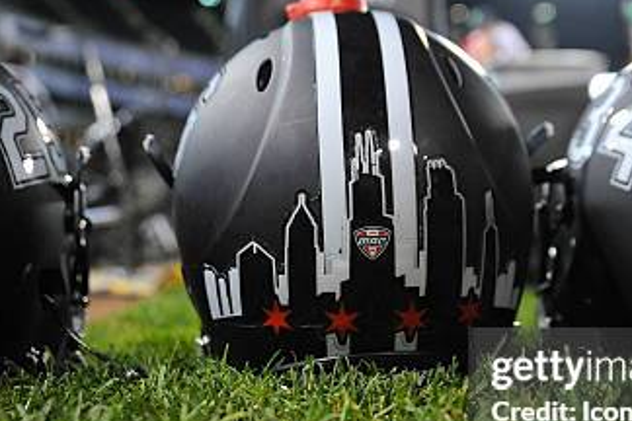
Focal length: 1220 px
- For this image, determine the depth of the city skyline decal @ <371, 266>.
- About 80.0 centimetres.
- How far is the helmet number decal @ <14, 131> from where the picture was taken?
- About 85.5 centimetres.
